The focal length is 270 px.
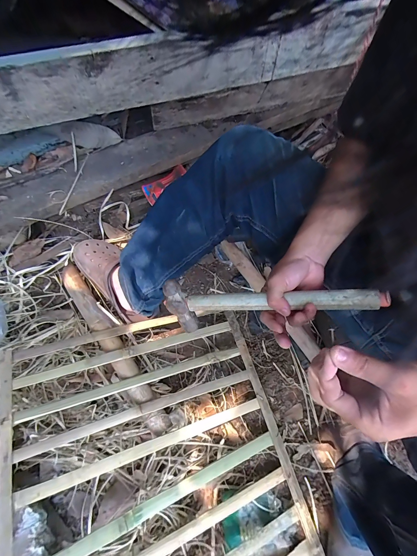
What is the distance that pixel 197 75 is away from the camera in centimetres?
57.6

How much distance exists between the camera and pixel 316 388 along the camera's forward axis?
0.811 ft

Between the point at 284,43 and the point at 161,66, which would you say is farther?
the point at 284,43

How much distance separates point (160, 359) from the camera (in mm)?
634

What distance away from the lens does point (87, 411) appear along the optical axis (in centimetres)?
55.0

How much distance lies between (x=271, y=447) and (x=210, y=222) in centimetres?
48.2

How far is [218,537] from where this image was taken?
49.6 centimetres

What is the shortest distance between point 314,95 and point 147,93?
56.5 centimetres

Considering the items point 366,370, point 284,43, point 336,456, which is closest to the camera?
point 366,370

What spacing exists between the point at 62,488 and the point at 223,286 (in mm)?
515

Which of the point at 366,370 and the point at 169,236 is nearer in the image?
the point at 366,370

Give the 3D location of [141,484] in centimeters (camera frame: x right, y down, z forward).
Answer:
(-12.6, 38.9, 50.5)

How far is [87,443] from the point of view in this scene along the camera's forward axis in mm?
521

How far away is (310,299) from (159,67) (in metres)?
0.542

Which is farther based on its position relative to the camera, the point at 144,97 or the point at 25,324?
the point at 25,324

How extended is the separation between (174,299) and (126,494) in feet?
1.304

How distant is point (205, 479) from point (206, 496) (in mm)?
56

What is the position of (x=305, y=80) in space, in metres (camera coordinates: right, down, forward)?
(0.282, -0.576, 0.783)

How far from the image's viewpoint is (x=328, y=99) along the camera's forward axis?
87.2 centimetres

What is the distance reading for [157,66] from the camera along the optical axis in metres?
0.535

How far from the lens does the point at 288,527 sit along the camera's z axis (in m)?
0.500

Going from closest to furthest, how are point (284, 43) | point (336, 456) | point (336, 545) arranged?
point (336, 545) → point (336, 456) → point (284, 43)

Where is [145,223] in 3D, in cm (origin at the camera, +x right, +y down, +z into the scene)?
(-13.0, -11.3, 55.3)
